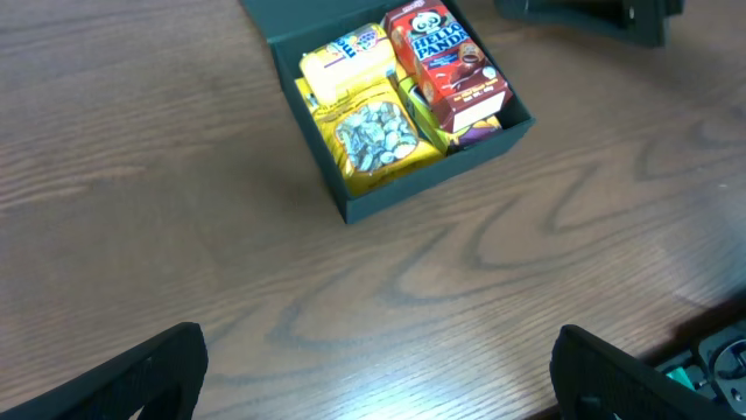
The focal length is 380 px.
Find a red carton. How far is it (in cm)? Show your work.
Pixel: (462, 82)
Edges: (416, 78), (473, 43)
Size in pixels = √((473 - 416)² + (78 - 43)²) = 67 px
Real size ≈ 6.3 cm
Depth = focal length × real size / size in pixels = 380 × 6.3 / 67 = 35.7 cm
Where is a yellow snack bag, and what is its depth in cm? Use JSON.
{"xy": [379, 151], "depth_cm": 39.0}
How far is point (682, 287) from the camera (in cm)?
40.8
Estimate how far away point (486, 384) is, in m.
0.368
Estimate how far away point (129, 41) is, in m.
0.445
